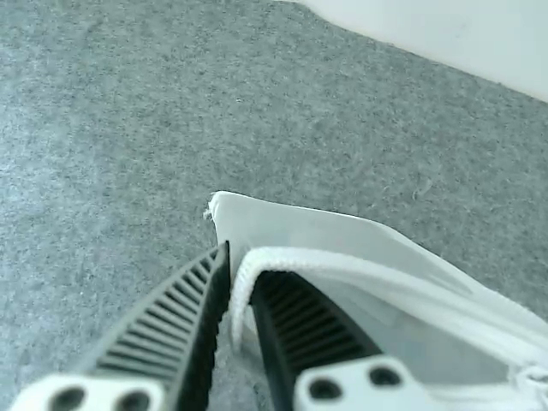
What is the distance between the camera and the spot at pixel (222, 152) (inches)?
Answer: The depth is 12.2 in.
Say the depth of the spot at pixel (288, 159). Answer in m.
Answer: 0.312 m or so.
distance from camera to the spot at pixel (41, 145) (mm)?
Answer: The camera is 298 mm from the spot at pixel (41, 145).
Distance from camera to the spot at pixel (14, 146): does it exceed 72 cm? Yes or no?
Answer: no
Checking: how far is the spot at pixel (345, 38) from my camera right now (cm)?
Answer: 36.8 cm from the camera.
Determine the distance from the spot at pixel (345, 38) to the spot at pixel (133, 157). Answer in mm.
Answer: Approximately 226 mm.
